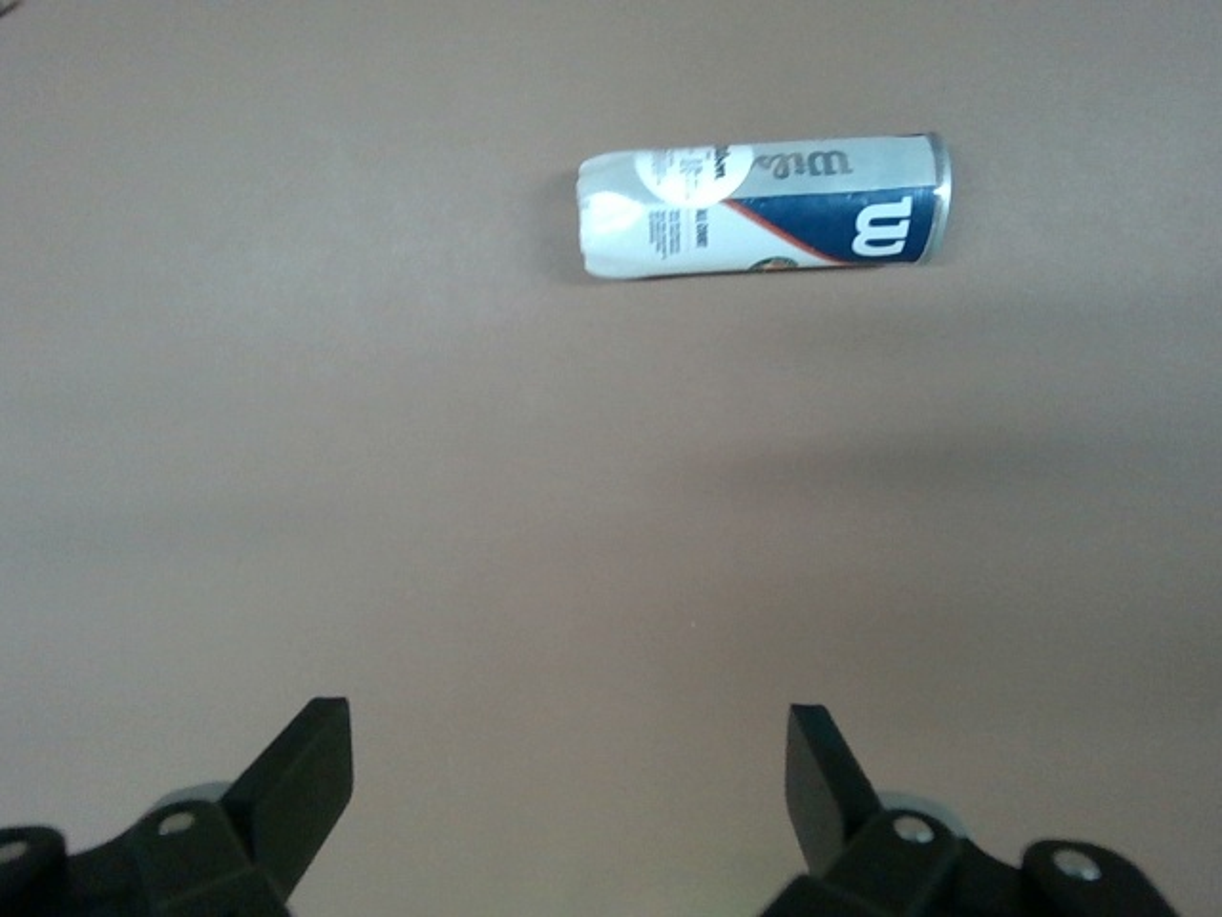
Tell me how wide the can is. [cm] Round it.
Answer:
From the image, the width of the can is estimated at 7 cm.
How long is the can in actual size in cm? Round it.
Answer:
Judging from the image, the can is about 21 cm long.
